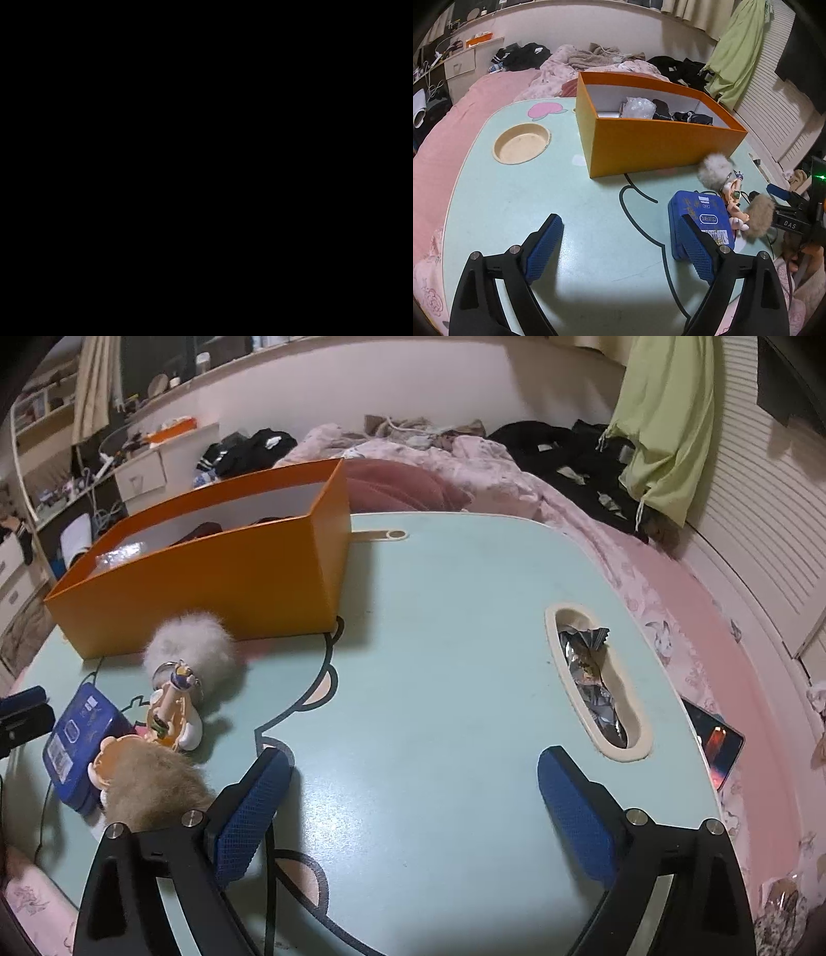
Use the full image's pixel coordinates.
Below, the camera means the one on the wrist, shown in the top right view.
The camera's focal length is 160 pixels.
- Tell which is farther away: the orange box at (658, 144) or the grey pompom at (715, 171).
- the grey pompom
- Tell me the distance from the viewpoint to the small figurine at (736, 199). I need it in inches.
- around 6.1 in
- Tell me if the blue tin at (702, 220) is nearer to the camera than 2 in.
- no
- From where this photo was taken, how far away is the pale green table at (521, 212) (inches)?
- around 4.6 in
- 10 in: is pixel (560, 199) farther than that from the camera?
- no
